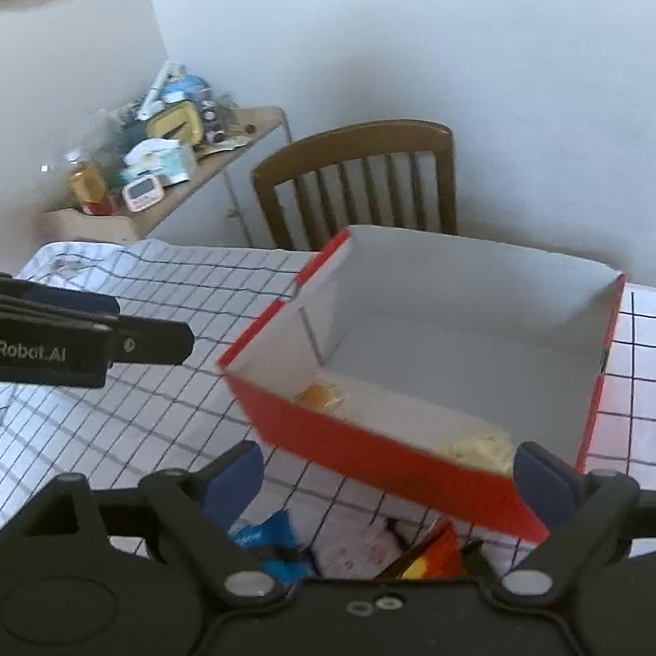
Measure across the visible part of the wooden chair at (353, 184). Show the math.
Real size ≈ 45.2 cm
Endpoints: (255, 196), (455, 173)
Apparent size = sqrt((455 - 255)^2 + (196 - 173)^2) = 201 px
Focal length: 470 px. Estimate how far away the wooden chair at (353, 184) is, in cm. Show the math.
Depth = focal length * real size / apparent size = 470 * 45.2 / 201 = 105.7 cm
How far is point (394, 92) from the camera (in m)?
1.064
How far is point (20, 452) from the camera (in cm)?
45.6
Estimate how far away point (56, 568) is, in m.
0.050
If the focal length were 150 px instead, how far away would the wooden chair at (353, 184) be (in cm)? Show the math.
Depth = focal length * real size / apparent size = 150 * 45.2 / 201 = 33.7 cm
